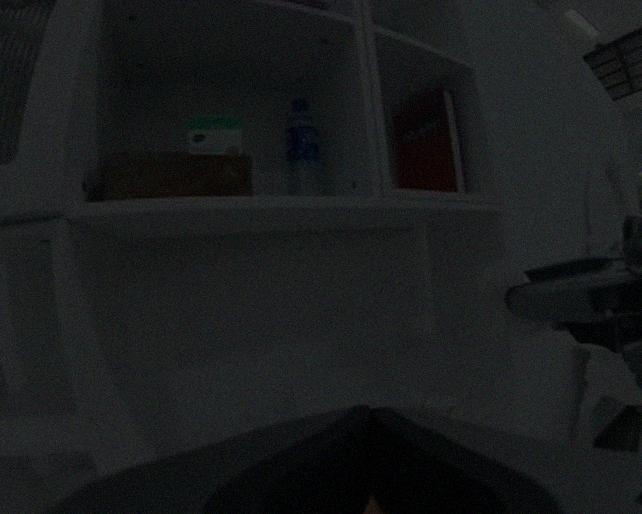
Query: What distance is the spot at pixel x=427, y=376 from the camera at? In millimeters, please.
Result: approximately 699 millimetres
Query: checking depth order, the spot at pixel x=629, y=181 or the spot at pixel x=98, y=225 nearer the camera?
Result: the spot at pixel x=98, y=225
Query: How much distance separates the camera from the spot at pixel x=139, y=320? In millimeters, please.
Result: approximately 562 millimetres
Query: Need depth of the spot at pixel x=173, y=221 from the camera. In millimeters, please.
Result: approximately 400 millimetres
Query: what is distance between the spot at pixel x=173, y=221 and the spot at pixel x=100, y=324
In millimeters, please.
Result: approximately 173 millimetres
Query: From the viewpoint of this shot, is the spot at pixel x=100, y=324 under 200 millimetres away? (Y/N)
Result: N
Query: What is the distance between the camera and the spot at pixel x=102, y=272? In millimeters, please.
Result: approximately 400 millimetres
